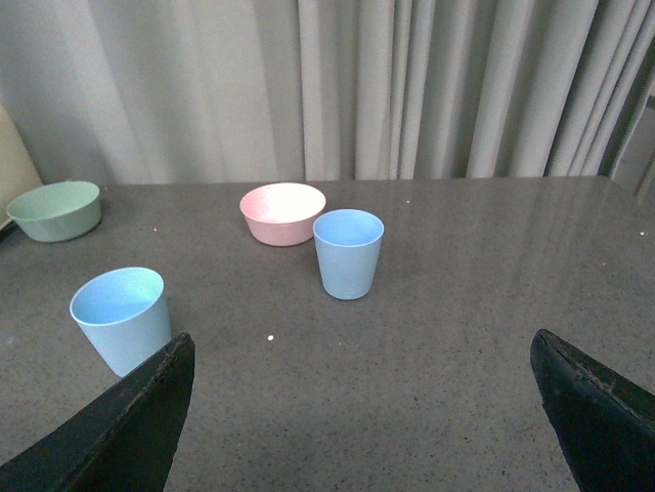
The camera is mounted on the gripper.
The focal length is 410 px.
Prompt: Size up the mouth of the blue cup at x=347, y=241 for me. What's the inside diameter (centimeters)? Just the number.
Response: 7.2

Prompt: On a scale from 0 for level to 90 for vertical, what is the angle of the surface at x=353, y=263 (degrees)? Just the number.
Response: 81

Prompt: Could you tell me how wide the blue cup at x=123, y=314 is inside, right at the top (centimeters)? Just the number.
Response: 7.0

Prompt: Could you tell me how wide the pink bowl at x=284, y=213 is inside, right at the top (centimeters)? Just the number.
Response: 12.2

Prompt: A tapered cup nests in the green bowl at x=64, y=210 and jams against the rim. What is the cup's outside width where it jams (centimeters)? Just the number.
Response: 11.7

